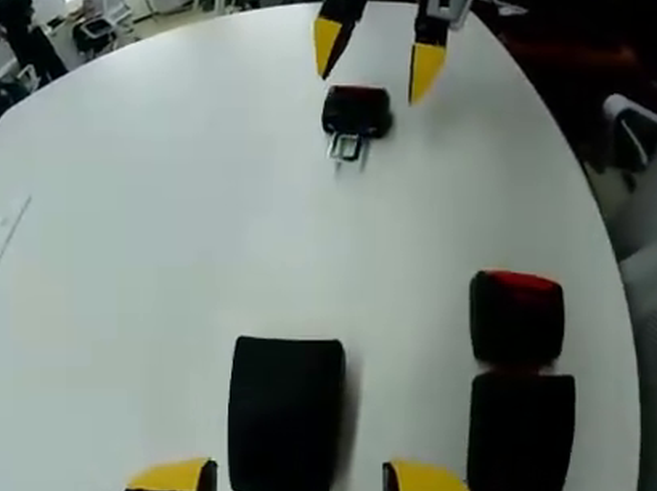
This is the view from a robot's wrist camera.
Question: Pixel [150, 262]: less than 40 centimeters from camera?
1. No
2. Yes
Answer: 2.

Question: Which is the more distant of pixel [439, 263] and pixel [169, 438]?
1. pixel [169, 438]
2. pixel [439, 263]
Answer: 2.

Question: How far does pixel [320, 320] lie from the point of view of this shot?
1. 36.4 centimeters
2. 17.9 centimeters
Answer: 2.

Question: Straight-line distance, pixel [132, 212] to pixel [320, 320]?
1. 4.0 centimeters
2. 8.4 centimeters
3. 17.5 centimeters
Answer: 3.

Question: Report the depth value at pixel [105, 315].
1. 19.1 centimeters
2. 7.5 centimeters
3. 12.0 centimeters
Answer: 1.

